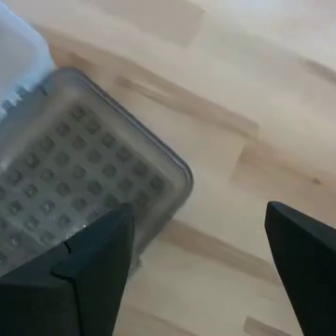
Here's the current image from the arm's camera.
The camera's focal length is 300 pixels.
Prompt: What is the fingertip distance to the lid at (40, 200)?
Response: 169 millimetres

